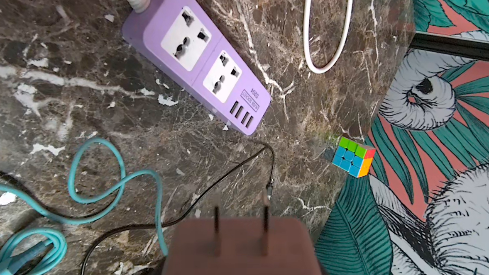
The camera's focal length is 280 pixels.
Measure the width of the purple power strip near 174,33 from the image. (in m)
0.052 meters.
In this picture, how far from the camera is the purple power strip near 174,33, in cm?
19.9 centimeters.
